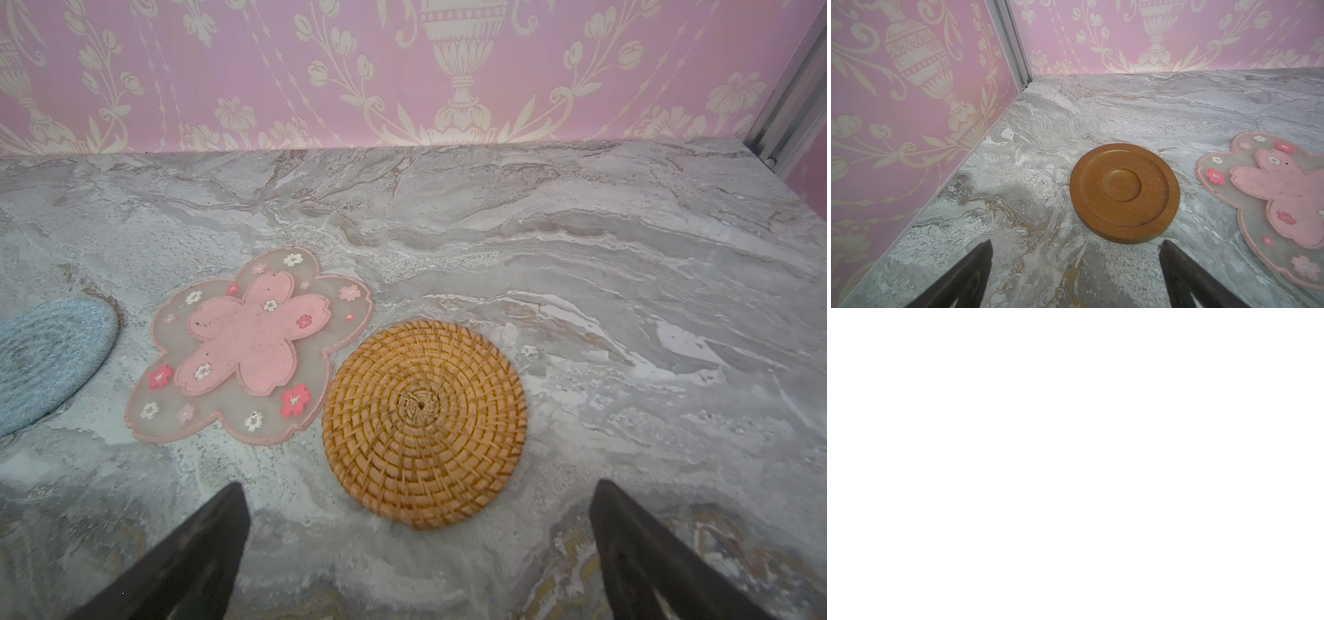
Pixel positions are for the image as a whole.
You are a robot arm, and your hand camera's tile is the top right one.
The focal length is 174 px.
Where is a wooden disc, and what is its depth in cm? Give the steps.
Pixel: (1124, 191)
Opposite edges: (1070, 193), (1179, 193)
Apparent span = 1179 - 1070 = 109 px
Actual span ≈ 10.7 cm
Depth = focal length * actual span / apparent span = 174 * 10.7 / 109 = 17.1 cm
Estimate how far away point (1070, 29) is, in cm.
38.3
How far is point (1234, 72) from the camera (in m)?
0.316
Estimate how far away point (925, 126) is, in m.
0.264
